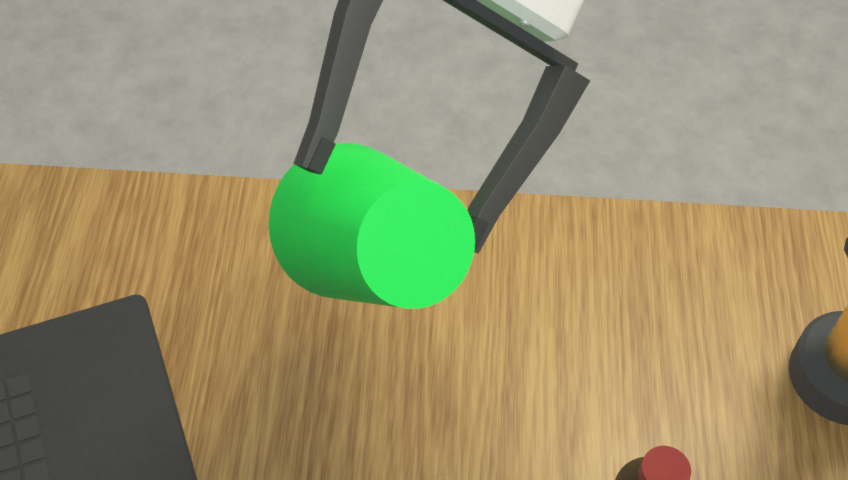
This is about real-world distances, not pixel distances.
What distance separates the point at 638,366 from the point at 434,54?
1.578 metres

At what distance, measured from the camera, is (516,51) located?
2.386 m

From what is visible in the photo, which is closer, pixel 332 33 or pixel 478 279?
pixel 332 33

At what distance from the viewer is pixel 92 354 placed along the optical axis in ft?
2.856

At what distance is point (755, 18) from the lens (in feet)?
8.042

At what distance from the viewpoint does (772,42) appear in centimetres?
241.0

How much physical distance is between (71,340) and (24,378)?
0.147ft

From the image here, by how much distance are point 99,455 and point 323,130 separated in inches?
15.67

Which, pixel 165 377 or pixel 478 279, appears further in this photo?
pixel 478 279

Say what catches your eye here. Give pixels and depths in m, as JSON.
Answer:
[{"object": "cup", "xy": [370, 231], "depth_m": 0.513}]

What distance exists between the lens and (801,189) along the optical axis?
2.184 meters

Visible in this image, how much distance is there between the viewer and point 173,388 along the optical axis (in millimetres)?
868

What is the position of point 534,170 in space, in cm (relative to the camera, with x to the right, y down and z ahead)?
(21.5, -13.5, 220.3)

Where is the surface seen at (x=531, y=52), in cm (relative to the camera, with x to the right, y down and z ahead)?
(5.6, -9.8, 59.2)

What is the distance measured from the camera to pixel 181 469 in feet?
2.682

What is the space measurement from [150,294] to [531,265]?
312mm

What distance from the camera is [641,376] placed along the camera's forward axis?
879mm
